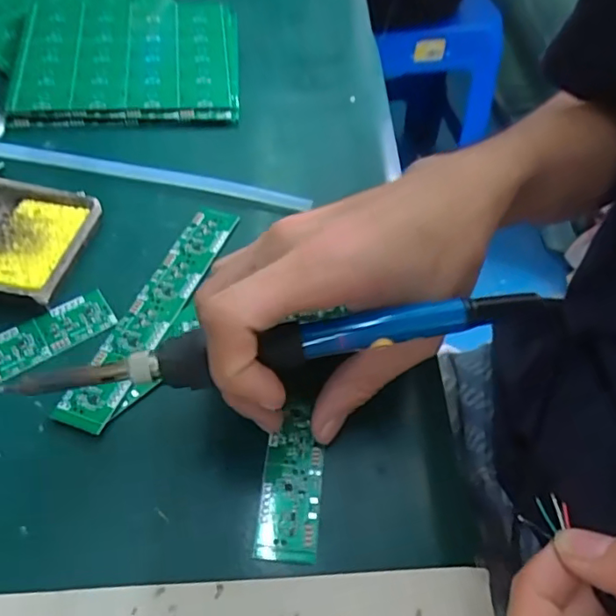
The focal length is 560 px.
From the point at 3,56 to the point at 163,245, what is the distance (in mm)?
212

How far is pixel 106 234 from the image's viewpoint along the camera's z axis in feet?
1.021

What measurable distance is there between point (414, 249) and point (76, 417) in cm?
16.3

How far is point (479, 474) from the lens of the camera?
0.379m

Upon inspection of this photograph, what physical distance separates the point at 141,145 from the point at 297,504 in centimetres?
27.2

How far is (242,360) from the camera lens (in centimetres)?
19.0

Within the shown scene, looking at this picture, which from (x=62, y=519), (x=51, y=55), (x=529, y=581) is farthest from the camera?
(x=51, y=55)

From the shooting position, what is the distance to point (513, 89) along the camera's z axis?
1.543 metres

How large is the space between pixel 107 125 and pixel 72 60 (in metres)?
0.061

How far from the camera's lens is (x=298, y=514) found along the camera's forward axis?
0.749ft

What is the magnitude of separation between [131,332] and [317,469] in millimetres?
113

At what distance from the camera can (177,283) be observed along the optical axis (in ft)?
0.962

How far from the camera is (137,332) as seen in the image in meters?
0.274

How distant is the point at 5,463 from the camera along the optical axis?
236 millimetres

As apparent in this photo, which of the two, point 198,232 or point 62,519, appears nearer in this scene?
point 62,519

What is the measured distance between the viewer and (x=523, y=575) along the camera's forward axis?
0.184 meters

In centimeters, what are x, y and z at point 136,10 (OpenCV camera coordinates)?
(-13.1, -22.8, 43.7)

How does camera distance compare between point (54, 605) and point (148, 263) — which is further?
point (148, 263)

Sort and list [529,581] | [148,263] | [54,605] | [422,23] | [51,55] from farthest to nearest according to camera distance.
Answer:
[422,23] > [51,55] > [148,263] > [54,605] > [529,581]

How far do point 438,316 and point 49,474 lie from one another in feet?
0.572

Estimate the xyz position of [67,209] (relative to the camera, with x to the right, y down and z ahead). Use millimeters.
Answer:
(-129, -53, 301)

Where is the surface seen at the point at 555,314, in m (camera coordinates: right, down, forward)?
(0.175, 0.005, 0.394)

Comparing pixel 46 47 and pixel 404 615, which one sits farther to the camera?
pixel 46 47
